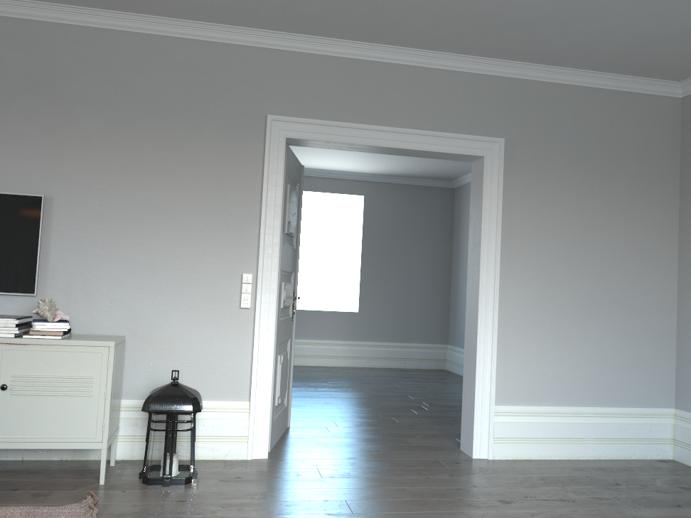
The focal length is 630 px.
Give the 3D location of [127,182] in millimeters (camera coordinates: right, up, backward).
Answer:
(-1360, 479, -3924)

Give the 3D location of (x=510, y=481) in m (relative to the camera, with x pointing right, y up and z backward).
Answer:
(0.99, -1.33, -3.80)

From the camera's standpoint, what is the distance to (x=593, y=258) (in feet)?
14.8

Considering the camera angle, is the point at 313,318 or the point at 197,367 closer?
the point at 197,367

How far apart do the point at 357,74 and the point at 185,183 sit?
4.46 feet

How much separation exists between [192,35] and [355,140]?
48.9 inches

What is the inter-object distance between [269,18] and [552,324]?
2.79m

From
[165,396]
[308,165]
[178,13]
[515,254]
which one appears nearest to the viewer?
[165,396]

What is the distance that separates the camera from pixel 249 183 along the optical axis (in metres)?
4.07

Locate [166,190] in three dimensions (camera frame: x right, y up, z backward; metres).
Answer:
(-1.13, 0.44, -3.97)

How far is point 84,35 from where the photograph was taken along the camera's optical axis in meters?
3.90

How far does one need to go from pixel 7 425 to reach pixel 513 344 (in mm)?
3134

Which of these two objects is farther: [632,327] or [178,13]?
[632,327]

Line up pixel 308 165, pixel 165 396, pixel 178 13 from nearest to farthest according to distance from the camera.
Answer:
pixel 165 396
pixel 178 13
pixel 308 165

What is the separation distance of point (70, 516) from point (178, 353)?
125cm

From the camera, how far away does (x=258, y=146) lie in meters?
4.09

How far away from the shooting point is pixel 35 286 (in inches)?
148

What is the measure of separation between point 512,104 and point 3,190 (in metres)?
3.38

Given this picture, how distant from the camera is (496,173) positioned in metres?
4.38

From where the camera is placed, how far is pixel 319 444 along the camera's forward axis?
4.44 meters

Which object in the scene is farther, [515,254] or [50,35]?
[515,254]

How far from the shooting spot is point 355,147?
4.30m

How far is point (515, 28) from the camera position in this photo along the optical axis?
151 inches
